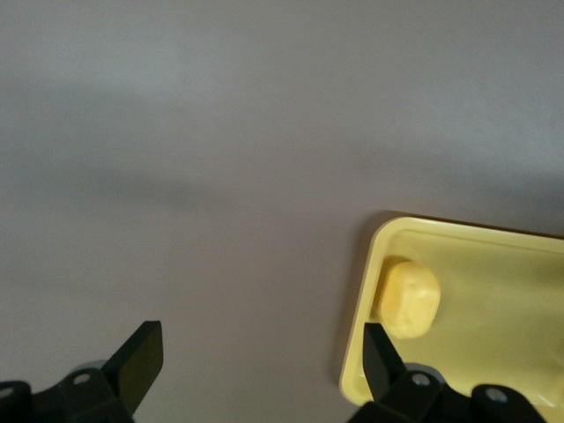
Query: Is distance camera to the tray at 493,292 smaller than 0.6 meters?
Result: yes
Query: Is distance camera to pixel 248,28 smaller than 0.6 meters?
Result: yes
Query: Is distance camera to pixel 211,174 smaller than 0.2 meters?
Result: no
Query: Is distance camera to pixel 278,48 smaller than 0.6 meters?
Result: yes
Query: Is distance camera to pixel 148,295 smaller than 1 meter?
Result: yes
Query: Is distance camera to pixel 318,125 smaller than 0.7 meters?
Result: yes
